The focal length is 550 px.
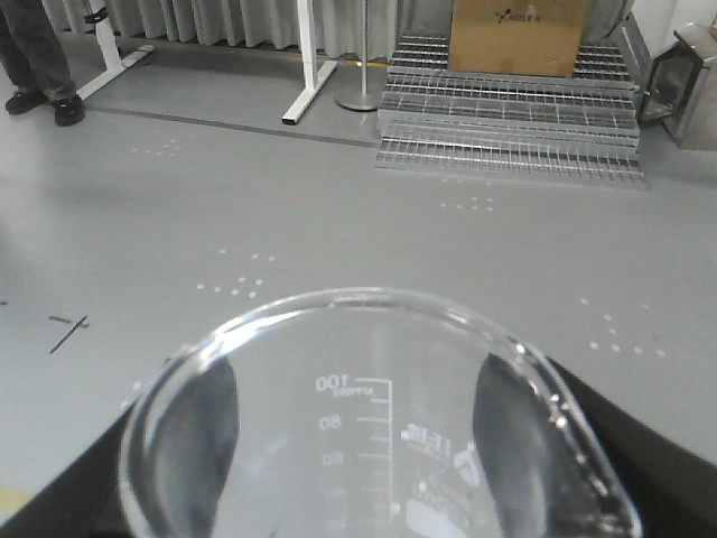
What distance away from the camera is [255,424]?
0.149 meters

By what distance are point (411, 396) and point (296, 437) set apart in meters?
0.036

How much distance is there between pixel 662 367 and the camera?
1.376 m

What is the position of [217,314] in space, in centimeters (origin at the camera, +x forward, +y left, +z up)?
(153.5, 38.4, -18.1)

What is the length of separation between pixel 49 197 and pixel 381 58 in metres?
1.741

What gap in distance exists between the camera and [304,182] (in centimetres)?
205.6

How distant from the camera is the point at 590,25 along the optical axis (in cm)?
257.2

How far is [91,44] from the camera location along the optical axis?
3.205 meters

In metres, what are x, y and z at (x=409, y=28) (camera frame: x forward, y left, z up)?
(2.891, -0.274, 1.147)

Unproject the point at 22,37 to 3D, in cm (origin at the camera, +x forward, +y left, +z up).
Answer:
(226.8, 135.6, 86.0)

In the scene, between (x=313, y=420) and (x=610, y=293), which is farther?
(x=610, y=293)

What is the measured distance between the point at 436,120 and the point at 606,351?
44.60 inches

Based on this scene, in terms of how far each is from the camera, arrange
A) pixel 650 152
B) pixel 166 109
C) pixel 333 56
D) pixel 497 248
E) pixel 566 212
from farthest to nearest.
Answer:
pixel 333 56, pixel 166 109, pixel 650 152, pixel 566 212, pixel 497 248

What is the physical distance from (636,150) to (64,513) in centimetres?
246.1

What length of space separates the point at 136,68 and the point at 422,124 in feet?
5.431

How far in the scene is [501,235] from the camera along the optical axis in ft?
5.881

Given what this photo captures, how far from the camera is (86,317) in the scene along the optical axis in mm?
1535

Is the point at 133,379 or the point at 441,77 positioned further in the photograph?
the point at 441,77

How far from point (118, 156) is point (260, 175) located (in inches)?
23.80

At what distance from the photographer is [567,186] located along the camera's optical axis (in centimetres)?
201.4

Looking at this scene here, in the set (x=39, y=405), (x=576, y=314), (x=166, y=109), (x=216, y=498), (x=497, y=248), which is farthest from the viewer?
(x=166, y=109)

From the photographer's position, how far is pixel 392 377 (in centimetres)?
14.6

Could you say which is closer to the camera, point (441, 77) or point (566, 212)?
point (566, 212)
